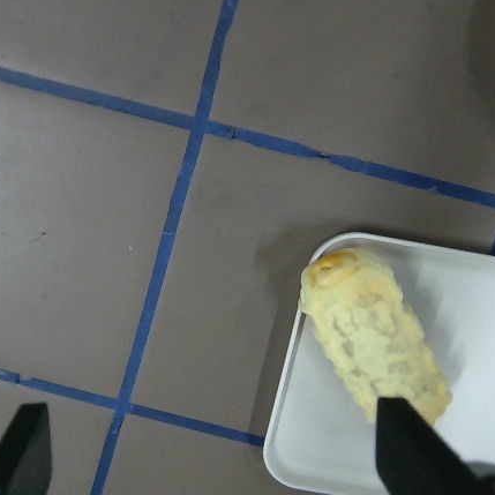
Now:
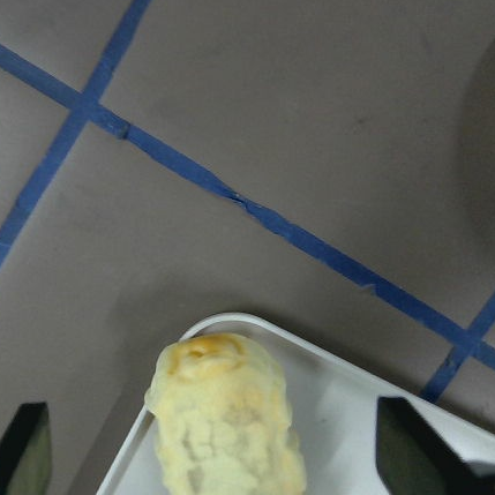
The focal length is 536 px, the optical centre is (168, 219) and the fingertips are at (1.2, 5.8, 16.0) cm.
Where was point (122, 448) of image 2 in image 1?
[290, 342]
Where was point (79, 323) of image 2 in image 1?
[235, 271]
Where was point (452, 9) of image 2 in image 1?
out of view
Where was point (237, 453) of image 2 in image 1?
[372, 324]
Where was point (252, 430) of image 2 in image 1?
[378, 307]
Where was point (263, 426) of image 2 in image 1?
[385, 302]
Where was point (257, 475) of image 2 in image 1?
[389, 335]
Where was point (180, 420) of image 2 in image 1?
[328, 313]
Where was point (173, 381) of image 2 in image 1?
[316, 289]
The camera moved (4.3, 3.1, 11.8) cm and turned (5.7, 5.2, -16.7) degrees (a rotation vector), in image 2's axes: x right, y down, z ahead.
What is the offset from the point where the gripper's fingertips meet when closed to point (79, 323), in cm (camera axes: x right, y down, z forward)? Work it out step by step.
Match in image 1: (235, 271)
Lens distortion: small
With the camera's turn undone = (235, 271) rotated by (-5.7, -5.2, 16.7) degrees = (162, 335)
Parallax in x = 162 - 79 = 83 px
Pixels from centre = 162 - 168 = -6 px
Depth = (focal length * move right - pixels from centre * move ahead) / parallax = (536 * 4.3 - (-6) * 11.8) / 83 = (2304.8 - (-70.8)) / 83 = 2375.6 / 83 = 28.6 cm
Right of the camera = (x - centre x) * depth / focal length = (79 - 168) * 28.6 / 536 = -4.7 cm
Down from the camera = (y - centre y) * depth / focal length = (323 - 219) * 28.6 / 536 = 5.5 cm
Offset = (right, down, depth) - fingertips = (-4.7, 5.5, 28.6) - (1.2, 5.8, 16.0) = (-5.9, -0.3, 12.6) cm
Would closing now pinch that exact spot? no
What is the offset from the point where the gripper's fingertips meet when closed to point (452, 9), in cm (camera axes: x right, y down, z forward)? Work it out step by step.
Match in image 1: out of view, so can't triangulate
Depth by eye ~ 25.8 cm
Right of the camera = (x - centre x) * depth / focal length = (452 - 168) * 25.8 / 536 = 13.7 cm
Down from the camera = (y - centre y) * depth / focal length = (9 - 219) * 25.8 / 536 = -10.1 cm
Offset = (right, down, depth) - fingertips = (13.7, -10.1, 25.8) - (1.2, 5.8, 16.0) = (12.5, -15.9, 9.8) cm
Would closing now pinch that exact spot? no
